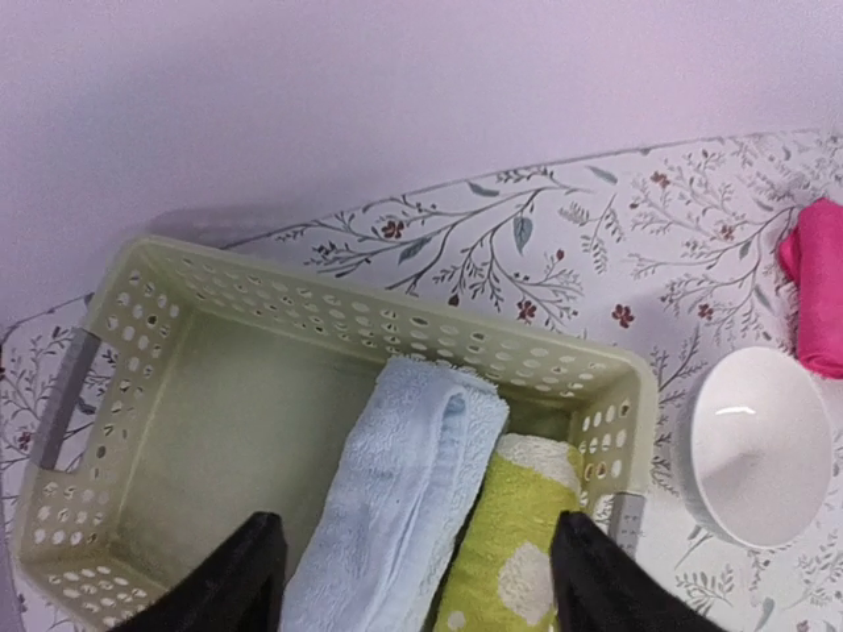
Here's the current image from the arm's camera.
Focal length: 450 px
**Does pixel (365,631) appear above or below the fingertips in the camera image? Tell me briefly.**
Pixel (365,631) appears below the fingertips in the camera image.

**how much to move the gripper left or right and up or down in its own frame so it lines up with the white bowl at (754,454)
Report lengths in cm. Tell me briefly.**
Move 22.5 centimeters to the right and 10.0 centimeters down.

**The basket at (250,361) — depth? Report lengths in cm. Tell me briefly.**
27.6 centimeters from the camera.

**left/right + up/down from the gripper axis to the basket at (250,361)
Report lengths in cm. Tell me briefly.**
Shift 10.9 centimeters to the left and 6.2 centimeters down.

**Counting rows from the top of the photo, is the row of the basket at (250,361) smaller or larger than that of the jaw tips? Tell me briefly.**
The row number is smaller for the basket at (250,361).

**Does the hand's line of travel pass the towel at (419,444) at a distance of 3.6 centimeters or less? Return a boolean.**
False

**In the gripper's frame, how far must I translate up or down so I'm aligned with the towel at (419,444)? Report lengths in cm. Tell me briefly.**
Move the gripper 5.2 centimeters down.

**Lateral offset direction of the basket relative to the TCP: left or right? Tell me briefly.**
My answer: left.

